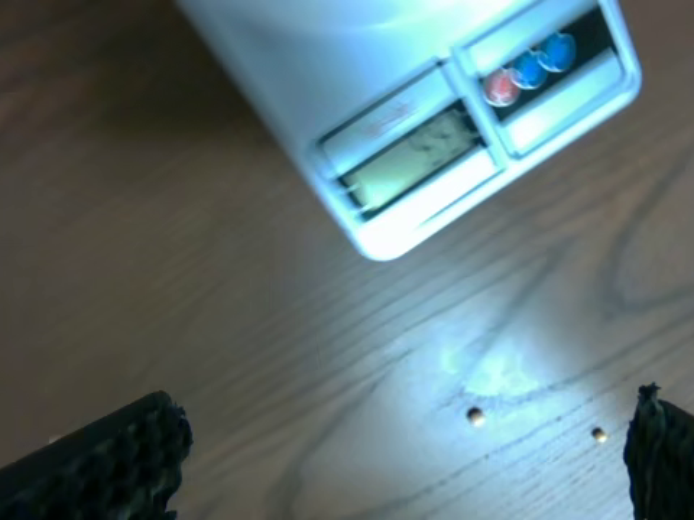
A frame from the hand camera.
How wide is the display @ (441, 139), so I know how far to open the claw?

0.020 m

how long is the thing, the display @ (441, 139)

0.061 m

Camera-to-display @ (441, 139) range?

0.205 m

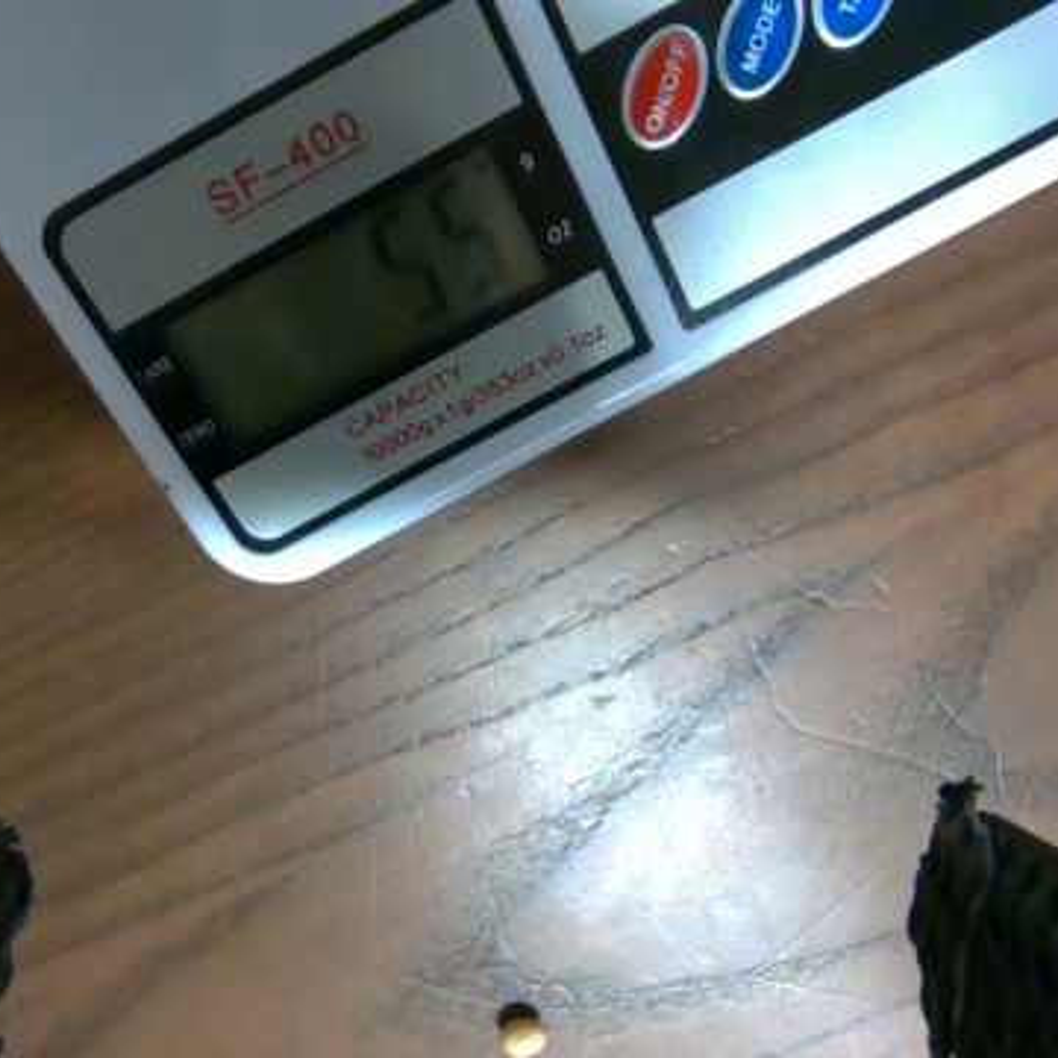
Camera-to-scale @ (395, 224) range?

0.132 m

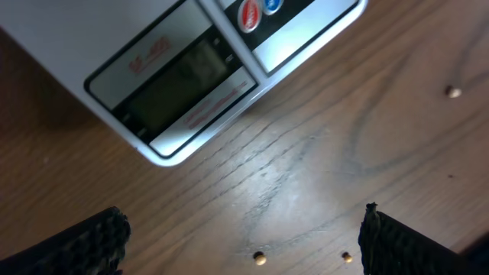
Camera-to-display @ (180, 87) range?

0.127 m

